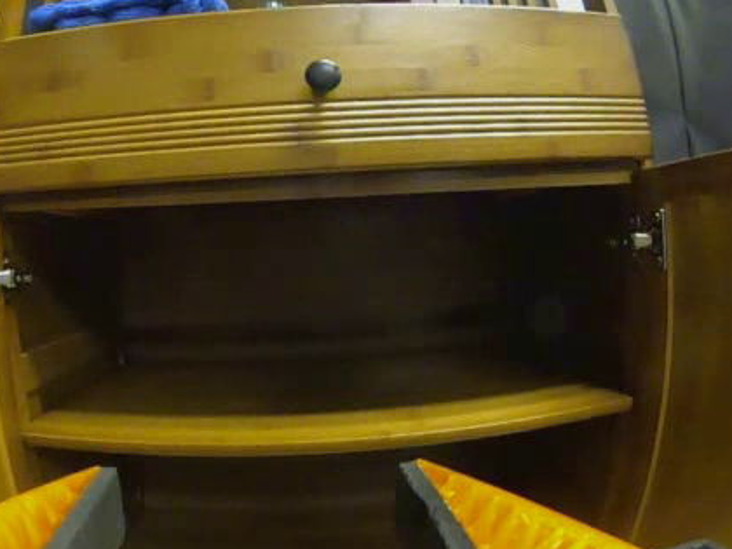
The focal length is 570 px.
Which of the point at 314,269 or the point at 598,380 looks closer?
the point at 598,380

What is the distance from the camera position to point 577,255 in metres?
0.557

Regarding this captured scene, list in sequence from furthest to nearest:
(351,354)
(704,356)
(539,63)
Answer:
(351,354), (539,63), (704,356)

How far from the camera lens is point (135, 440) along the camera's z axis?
15.86 inches

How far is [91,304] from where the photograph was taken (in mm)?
611

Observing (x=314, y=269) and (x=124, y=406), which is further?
(x=314, y=269)

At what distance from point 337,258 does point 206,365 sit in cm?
24.4

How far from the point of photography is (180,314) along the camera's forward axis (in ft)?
2.461

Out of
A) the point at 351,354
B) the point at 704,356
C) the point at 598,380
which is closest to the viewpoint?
the point at 704,356

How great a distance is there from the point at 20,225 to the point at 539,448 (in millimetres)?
647

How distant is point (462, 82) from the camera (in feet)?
1.325

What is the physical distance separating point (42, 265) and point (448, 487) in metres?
0.467

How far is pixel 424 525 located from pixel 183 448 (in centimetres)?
32.3

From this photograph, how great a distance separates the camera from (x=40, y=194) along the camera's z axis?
371 millimetres

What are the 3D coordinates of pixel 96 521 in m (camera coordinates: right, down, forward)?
(-0.065, 0.076, 0.120)

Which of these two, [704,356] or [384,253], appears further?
[384,253]

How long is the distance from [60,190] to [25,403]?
0.714ft

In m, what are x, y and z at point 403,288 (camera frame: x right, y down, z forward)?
(0.054, 0.023, 0.793)

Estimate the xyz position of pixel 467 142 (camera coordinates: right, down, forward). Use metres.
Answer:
(0.080, -0.110, 0.405)

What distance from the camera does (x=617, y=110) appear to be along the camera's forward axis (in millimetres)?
419

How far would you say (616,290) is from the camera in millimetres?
481

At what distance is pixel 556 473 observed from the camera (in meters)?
0.601

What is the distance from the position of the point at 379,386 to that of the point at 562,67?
0.390 meters
